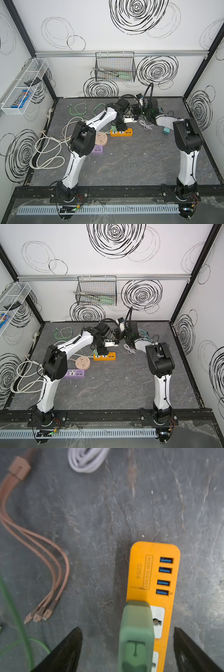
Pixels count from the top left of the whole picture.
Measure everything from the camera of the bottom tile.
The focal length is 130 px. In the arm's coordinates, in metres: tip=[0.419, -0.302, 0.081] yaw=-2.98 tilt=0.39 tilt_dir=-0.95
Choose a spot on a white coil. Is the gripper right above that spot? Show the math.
White coil: at (86, 459)
Where the gripper would land: (127, 634)
Gap right in the picture ≈ -0.057 m
Gap up in the picture ≈ 0.153 m
Picture right, in the arm's axes = (cos(yaw), sin(yaw)) = (cos(-2.98), sin(-2.98)) = (-0.987, -0.161)
Picture up, in the arm's axes = (-sin(yaw), cos(yaw)) = (0.161, -0.987)
Move = gap right · picture right + gap up · picture up = -0.057 · (-0.987, -0.161) + 0.153 · (0.161, -0.987) = (0.081, -0.142) m
Goal = tip + move = (0.419, -0.302) + (0.081, -0.142) = (0.500, -0.444) m
Distance to move = √(0.081² + (-0.142)²) = 0.163 m
Lined up (within 0.02 m)? 0.163 ≥ 0.02, so no
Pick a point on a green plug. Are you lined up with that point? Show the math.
Green plug: at (136, 634)
Where the gripper would land: (127, 634)
Gap right in the picture ≈ 0.007 m
Gap up in the picture ≈ 0.002 m
Picture right, in the arm's axes = (cos(yaw), sin(yaw)) = (cos(-2.98), sin(-2.98)) = (-0.987, -0.161)
Picture up, in the arm's axes = (-sin(yaw), cos(yaw)) = (0.161, -0.987)
Move = gap right · picture right + gap up · picture up = 0.007 · (-0.987, -0.161) + 0.002 · (0.161, -0.987) = (-0.007, -0.003) m
Goal = tip + move = (0.419, -0.302) + (-0.007, -0.003) = (0.412, -0.305) m
Distance to move = √((-0.007)² + (-0.003)²) = 0.008 m
Lined up (within 0.02 m)? 0.008 < 0.02, so yes
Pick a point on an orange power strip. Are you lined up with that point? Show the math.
Orange power strip: at (152, 568)
Where the gripper would land: (127, 634)
Gap right in the picture ≈ 0.019 m
Gap up in the picture ≈ 0.041 m
Picture right, in the arm's axes = (cos(yaw), sin(yaw)) = (cos(-2.98), sin(-2.98)) = (-0.987, -0.161)
Picture up, in the arm's axes = (-sin(yaw), cos(yaw)) = (0.161, -0.987)
Move = gap right · picture right + gap up · picture up = 0.019 · (-0.987, -0.161) + 0.041 · (0.161, -0.987) = (-0.012, -0.044) m
Goal = tip + move = (0.419, -0.302) + (-0.012, -0.044) = (0.407, -0.346) m
Distance to move = √((-0.012)² + (-0.044)²) = 0.046 m
Lined up (within 0.02 m)? 0.046 ≥ 0.02, so no
